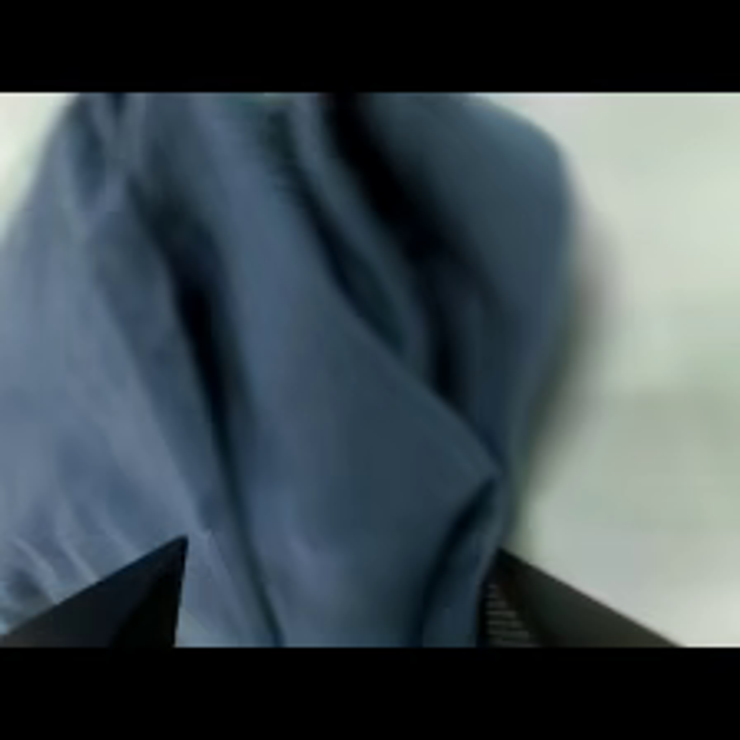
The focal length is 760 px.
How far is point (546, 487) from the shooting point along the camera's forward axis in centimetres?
15.3

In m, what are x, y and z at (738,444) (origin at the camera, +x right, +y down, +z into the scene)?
(0.070, 0.005, 0.128)

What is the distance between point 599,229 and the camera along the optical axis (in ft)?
0.42

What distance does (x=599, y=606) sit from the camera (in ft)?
0.48

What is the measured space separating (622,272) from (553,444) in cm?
3.6

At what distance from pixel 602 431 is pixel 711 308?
0.097 ft

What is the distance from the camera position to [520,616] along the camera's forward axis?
158mm

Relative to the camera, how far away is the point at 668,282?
0.12m

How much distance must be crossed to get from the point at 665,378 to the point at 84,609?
115 millimetres

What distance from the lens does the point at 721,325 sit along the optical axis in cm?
12.2

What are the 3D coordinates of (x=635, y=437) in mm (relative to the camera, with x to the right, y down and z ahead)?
(57, 5, 138)

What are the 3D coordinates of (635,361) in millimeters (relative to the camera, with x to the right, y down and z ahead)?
(55, -9, 133)

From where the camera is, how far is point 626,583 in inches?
5.93

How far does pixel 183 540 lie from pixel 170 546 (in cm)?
1.0

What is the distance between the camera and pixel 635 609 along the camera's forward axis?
15.2 cm

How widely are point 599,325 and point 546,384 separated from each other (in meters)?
0.02

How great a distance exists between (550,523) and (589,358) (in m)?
0.04

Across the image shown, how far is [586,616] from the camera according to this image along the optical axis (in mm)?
143
